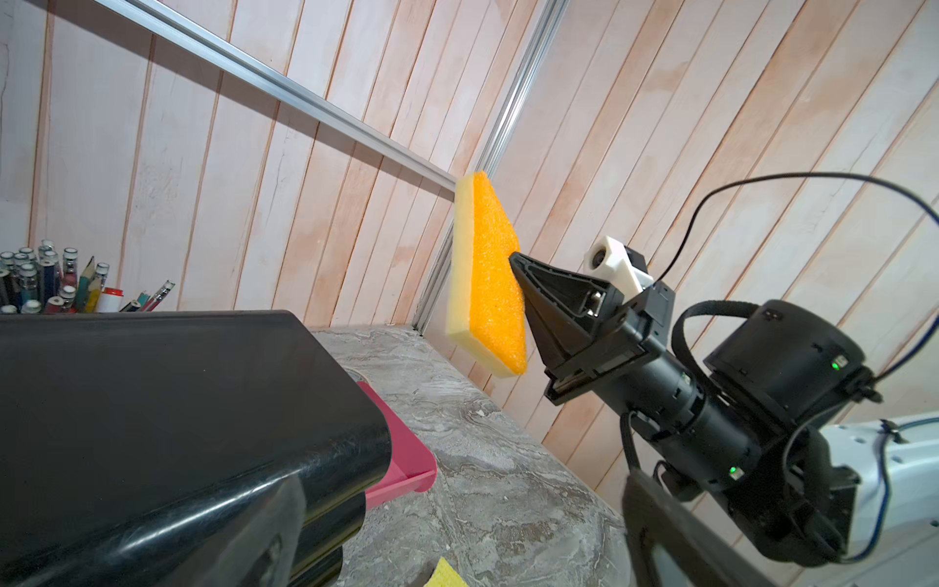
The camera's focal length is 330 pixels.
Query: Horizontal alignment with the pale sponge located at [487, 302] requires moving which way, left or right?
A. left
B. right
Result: B.
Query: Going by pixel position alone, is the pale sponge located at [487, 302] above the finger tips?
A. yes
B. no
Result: A.
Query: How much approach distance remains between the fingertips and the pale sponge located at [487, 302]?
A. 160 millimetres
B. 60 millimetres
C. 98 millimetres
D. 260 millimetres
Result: C.
